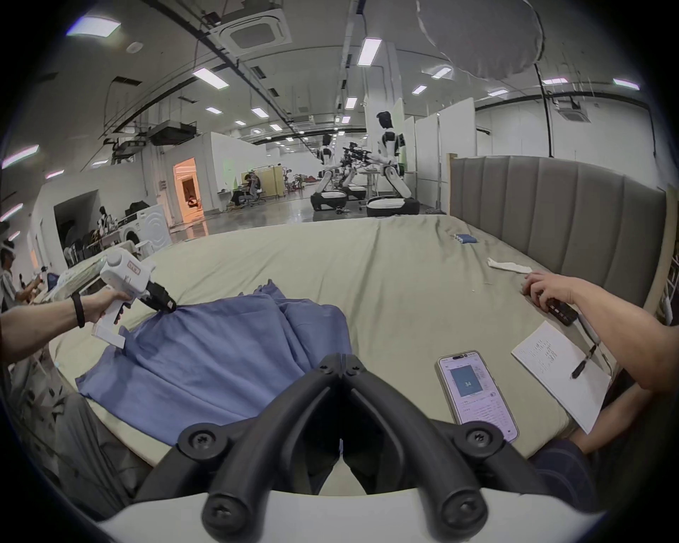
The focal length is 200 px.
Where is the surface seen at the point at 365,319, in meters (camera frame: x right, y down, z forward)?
(0.047, 0.085, 0.352)

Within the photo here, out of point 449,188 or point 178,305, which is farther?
point 449,188

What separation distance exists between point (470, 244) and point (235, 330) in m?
0.75

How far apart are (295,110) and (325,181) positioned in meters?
5.87

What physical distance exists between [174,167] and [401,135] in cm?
813.0

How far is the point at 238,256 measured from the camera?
0.69 m

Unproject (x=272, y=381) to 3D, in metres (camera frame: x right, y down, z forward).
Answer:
(-0.090, 0.147, 0.235)

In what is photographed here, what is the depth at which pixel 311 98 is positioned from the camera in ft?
20.11

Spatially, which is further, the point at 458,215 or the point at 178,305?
the point at 458,215

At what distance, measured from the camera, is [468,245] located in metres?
0.62

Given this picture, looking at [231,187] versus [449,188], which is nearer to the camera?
[449,188]

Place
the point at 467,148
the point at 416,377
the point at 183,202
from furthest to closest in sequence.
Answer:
the point at 183,202 > the point at 467,148 > the point at 416,377

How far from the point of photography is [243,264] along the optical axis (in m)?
0.62

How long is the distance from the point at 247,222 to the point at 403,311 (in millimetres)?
4369

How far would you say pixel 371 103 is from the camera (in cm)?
455.7

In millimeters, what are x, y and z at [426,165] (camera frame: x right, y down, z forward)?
(1662, -2029, 3285)

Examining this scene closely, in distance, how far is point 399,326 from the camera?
0.33m

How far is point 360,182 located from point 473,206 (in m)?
4.89

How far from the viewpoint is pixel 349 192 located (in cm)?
468.6

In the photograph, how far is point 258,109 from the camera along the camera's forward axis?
530.5 cm

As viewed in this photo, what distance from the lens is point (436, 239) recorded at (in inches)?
27.06

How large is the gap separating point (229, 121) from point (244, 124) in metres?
0.73

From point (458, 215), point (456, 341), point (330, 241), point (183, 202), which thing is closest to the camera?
point (456, 341)
